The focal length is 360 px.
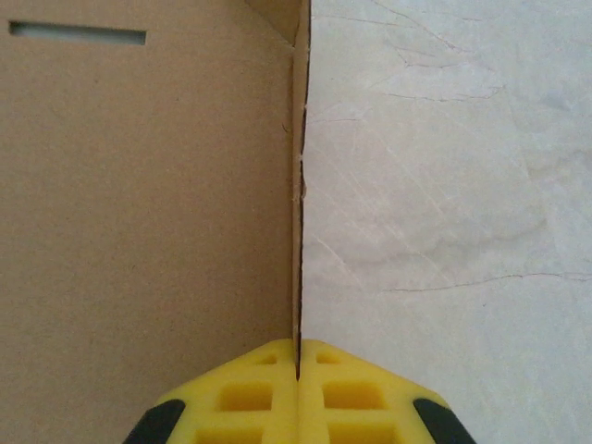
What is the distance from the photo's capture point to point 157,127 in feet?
0.389

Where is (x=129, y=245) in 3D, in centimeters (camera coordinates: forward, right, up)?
(11.5, -5.1, -0.7)

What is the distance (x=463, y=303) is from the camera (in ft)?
0.471

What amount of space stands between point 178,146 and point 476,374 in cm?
14.2

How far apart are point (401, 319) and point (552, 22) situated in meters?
0.147

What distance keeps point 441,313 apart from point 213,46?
13.0 cm

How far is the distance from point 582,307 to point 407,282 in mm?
84

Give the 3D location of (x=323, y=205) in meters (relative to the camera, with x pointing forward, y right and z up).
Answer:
(0.133, 0.012, 0.006)

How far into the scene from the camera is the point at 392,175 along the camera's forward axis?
0.459 feet

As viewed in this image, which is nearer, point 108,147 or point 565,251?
point 108,147

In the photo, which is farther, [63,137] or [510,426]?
[510,426]

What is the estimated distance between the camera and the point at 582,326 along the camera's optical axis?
15.5 cm

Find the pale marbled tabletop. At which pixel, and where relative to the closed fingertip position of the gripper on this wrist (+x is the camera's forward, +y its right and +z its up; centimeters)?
(445, 186), offset (5.2, 6.0, 5.0)

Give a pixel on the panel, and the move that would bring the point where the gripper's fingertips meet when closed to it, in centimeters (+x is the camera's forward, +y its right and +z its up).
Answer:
(138, 203), offset (2.3, -5.1, 4.2)

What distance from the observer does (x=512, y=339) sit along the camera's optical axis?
14.8 centimetres

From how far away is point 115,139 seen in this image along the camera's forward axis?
116 mm

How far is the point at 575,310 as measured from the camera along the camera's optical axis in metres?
0.155

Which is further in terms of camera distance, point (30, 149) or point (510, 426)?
point (510, 426)

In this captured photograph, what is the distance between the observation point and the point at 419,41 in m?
0.145
